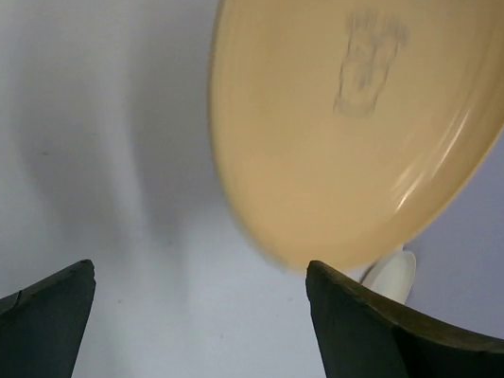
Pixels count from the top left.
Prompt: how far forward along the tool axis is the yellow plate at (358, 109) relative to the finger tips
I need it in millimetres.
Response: About 82 mm along the axis.

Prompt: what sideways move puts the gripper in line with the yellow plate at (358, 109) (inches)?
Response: Roughly 3.1 in right for the yellow plate at (358, 109).

